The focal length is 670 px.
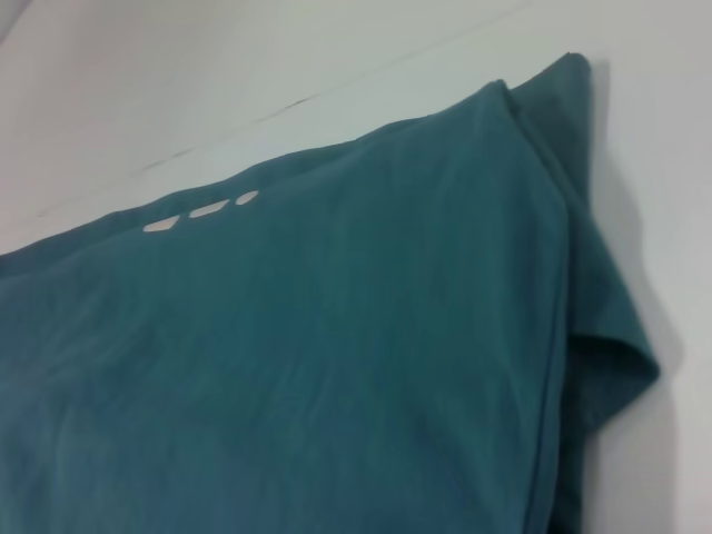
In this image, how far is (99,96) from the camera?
696 mm

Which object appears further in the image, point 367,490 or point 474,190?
point 474,190

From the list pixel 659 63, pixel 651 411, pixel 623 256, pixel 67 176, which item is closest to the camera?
pixel 651 411

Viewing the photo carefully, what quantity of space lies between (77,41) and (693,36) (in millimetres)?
774

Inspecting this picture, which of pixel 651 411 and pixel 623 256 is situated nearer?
pixel 651 411

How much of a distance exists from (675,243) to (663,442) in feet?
0.25

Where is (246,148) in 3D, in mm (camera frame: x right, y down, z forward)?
(-80, -84, 468)

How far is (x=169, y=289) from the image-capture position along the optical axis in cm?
40.9

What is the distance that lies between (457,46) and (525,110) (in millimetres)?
94

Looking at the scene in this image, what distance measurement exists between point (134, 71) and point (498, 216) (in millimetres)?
516

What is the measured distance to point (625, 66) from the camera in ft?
1.04

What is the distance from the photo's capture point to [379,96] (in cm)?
41.3

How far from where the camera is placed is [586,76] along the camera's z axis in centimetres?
32.0

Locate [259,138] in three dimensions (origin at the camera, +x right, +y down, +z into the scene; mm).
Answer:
(-71, -91, 465)

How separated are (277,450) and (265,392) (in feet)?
0.11

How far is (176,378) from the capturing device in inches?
13.91

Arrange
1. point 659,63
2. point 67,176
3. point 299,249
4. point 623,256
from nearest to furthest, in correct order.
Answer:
point 623,256 → point 659,63 → point 299,249 → point 67,176

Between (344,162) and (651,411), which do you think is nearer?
(651,411)

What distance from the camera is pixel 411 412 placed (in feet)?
0.86

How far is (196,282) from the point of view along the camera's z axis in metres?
0.40

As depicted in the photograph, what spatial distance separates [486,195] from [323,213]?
0.334 feet

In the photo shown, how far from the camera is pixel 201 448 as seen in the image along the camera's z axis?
31.3 cm

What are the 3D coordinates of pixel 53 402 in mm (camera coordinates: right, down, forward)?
(-184, 79, 405)
